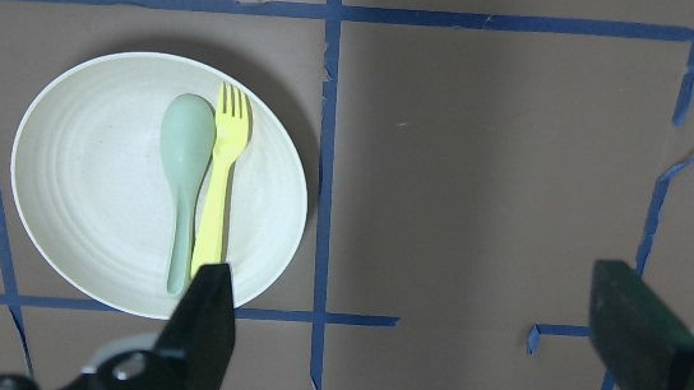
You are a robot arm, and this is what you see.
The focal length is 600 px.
Question: Exercise: find the lateral displacement from the fingertips to the fork at pixel [234, 111].
(A) 10.6 cm left
(B) 10.6 cm right
Answer: (A)

Question: How far away is the off-white plate at pixel [89, 185] from the hand's fingertips?
(A) 33.5 cm
(B) 53.5 cm
(C) 85.5 cm
Answer: (A)

Question: Robot, how far up or down in your own frame do you need to shift to line up with the fork at pixel [234, 111] in centimetres?
Answer: 0.2 cm up

